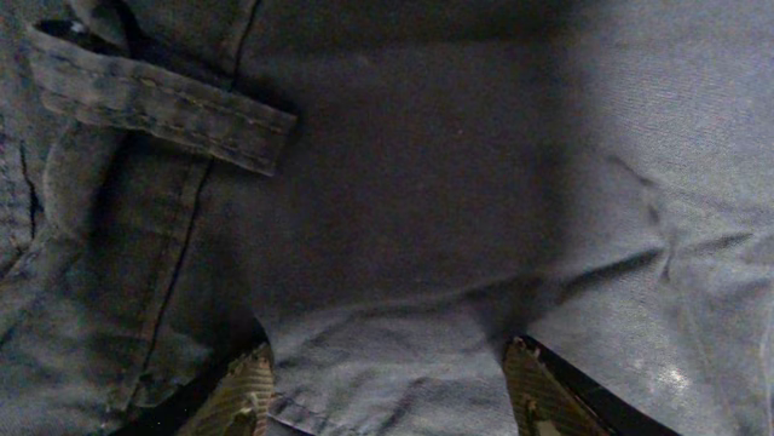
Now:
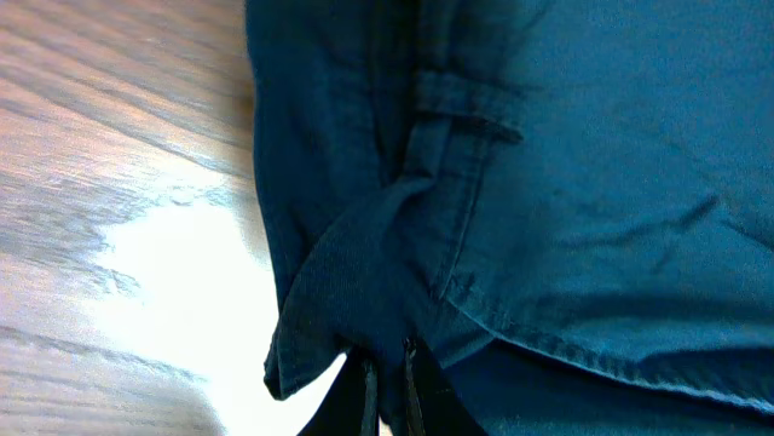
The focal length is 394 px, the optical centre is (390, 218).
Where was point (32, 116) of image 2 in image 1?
out of view
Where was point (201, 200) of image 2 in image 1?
out of view
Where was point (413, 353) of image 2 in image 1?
on the gripper
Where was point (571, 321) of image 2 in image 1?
out of view
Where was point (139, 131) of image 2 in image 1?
out of view
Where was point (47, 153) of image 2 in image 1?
out of view
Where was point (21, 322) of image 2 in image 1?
out of view
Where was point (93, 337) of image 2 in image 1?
out of view
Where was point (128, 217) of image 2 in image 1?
out of view
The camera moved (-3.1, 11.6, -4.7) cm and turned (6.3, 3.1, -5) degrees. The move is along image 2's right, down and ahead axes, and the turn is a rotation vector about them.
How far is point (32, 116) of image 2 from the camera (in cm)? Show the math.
Match in image 1: out of view, so can't triangulate
Depth by eye ≈ 12.1 cm
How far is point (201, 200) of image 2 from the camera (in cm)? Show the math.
Match in image 1: out of view, so can't triangulate
Depth by eye ≈ 14.0 cm
